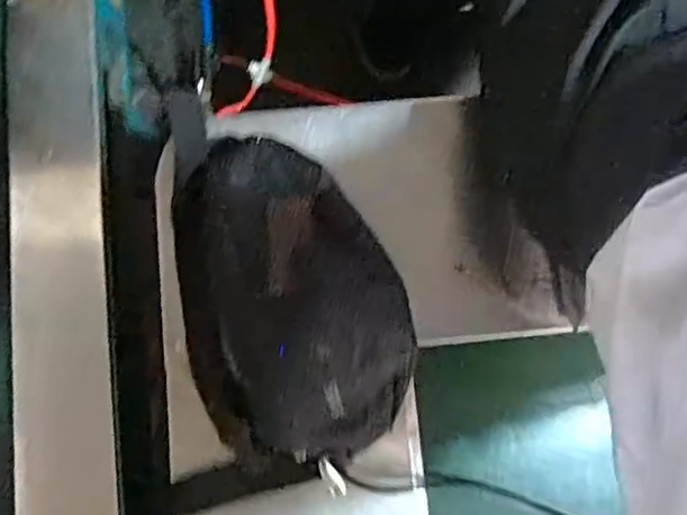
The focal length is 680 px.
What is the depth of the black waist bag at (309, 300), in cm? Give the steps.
Endpoints: (268, 138), (268, 458)
Real size ≈ 26.6 cm
Size in pixels = 458 - 138 = 320 px
Depth = focal length * real size / size in pixels = 680 * 26.6 / 320 = 56.5 cm
